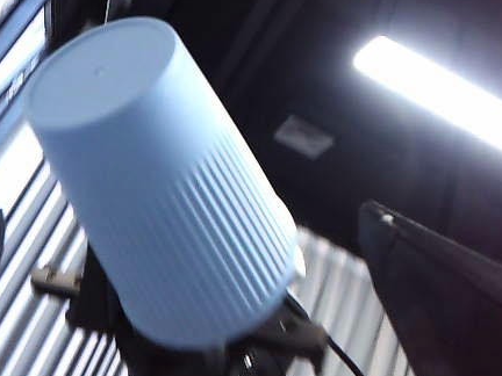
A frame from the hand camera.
- Is the separation between the pale blue cup @ <186, 222> and the tool tip below 1.5 inches? Answer yes or no.
= No
